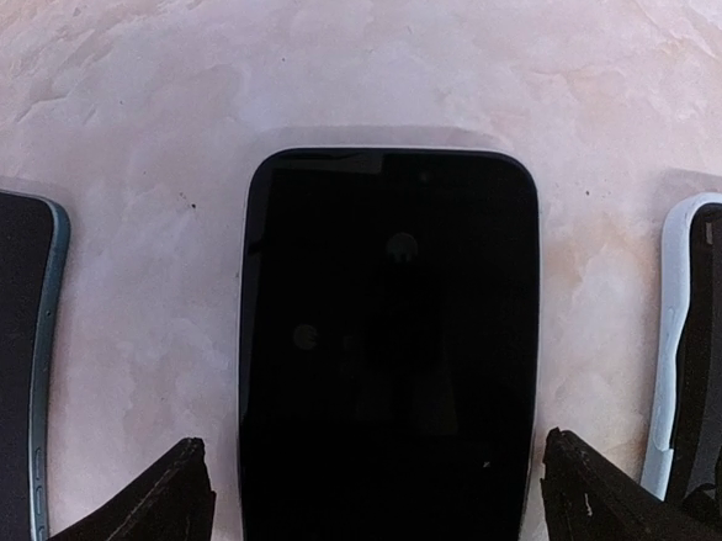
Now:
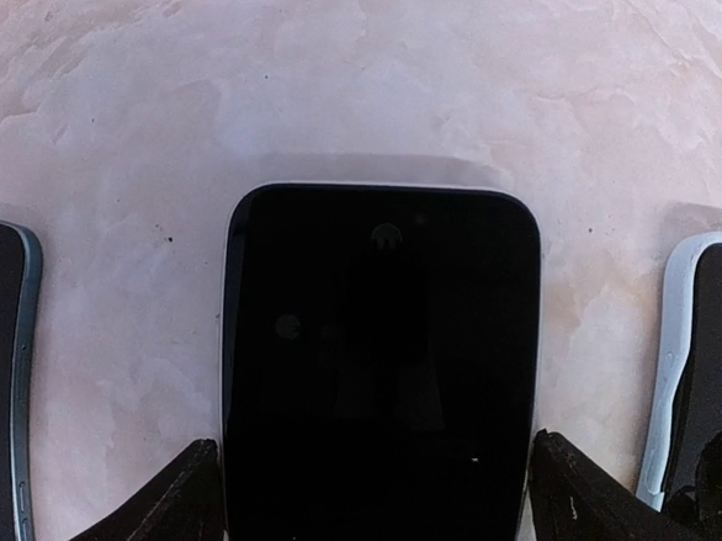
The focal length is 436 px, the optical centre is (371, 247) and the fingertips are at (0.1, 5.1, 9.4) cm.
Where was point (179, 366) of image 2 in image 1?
[198, 325]
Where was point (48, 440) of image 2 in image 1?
[67, 405]
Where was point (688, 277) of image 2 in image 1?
[684, 234]
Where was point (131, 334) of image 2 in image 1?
[153, 296]
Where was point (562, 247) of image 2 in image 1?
[561, 208]
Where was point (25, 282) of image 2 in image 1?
[52, 251]
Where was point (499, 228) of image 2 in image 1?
[498, 190]
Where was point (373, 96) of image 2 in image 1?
[381, 75]
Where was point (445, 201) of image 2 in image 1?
[447, 161]
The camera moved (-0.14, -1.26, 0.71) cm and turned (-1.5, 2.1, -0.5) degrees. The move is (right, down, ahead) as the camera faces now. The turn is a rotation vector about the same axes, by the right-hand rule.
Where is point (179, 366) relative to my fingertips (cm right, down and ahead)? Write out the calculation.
Match in image 1: (198, 325)
Lens distortion: too large to triangulate
Depth by eye ~ 10.0 cm
Right of the camera ~ -4.8 cm
Down from the camera ~ 3.0 cm
From the fingertips = (right, down, depth) - fingertips = (-4.8, 3.0, 10.0) - (0.1, 5.1, 9.4) = (-4.9, -2.1, 0.6) cm
Is that point where the fingertips would close? maybe
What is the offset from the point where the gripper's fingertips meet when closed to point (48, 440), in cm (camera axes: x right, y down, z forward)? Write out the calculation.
Match in image 1: (67, 405)
Lens distortion: too large to triangulate
Depth by eye ~ 9.7 cm
Right of the camera ~ -9.7 cm
Down from the camera ~ 5.8 cm
From the fingertips = (right, down, depth) - fingertips = (-9.7, 5.8, 9.7) - (0.1, 5.1, 9.4) = (-9.8, 0.7, 0.3) cm
Is that point where the fingertips would close? no
